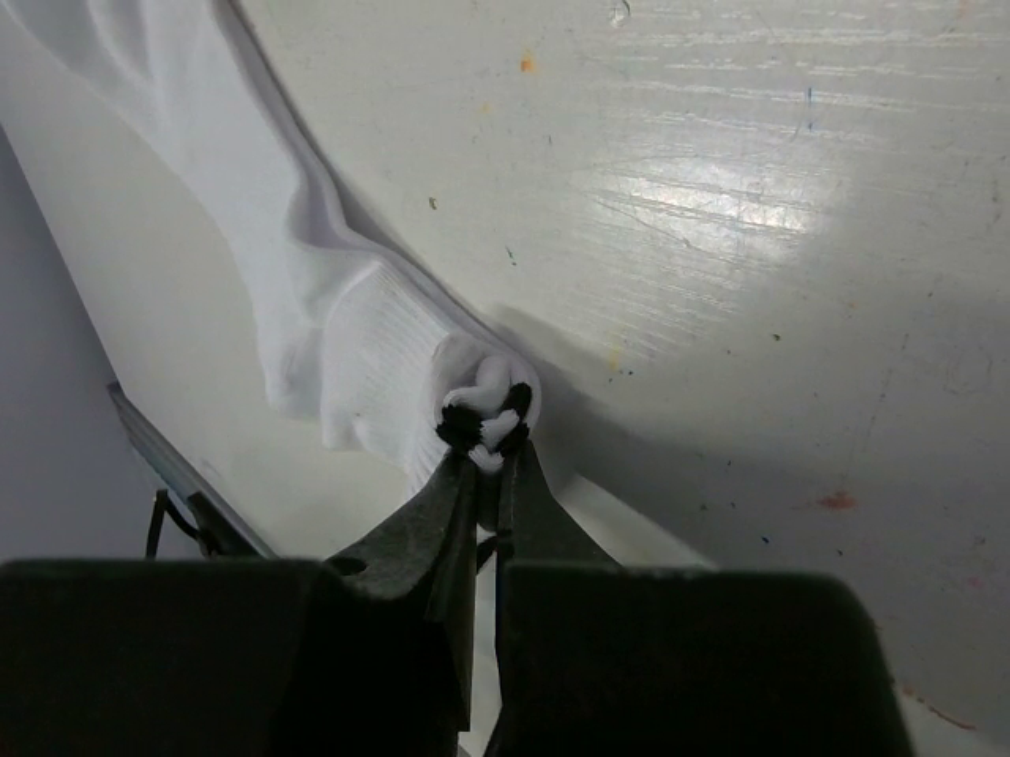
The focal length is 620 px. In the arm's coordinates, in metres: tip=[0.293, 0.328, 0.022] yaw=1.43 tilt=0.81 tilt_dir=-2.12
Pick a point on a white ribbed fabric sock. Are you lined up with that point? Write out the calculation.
White ribbed fabric sock: pixel (366, 346)
Where the gripper would land if it went straight down: (527, 430)
Offset right in the picture ≈ -0.051 m
Offset up in the picture ≈ 0.009 m
Picture right, in the arm's axes = (cos(yaw), sin(yaw)) = (cos(1.43), sin(1.43)) = (0.140, 0.990)
Picture up, in the arm's axes = (-sin(yaw), cos(yaw)) = (-0.990, 0.140)
Move = offset right × picture right + offset up × picture up = -0.051 × (0.140, 0.990) + 0.009 × (-0.990, 0.140) = (-0.016, -0.049) m
New position = tip + move = (0.293, 0.328) + (-0.016, -0.049) = (0.277, 0.279) m
Length of the move = √((-0.016)² + (-0.049)²) = 0.052 m
Lined up (within 0.02 m)? 0.052 ≥ 0.02, so no
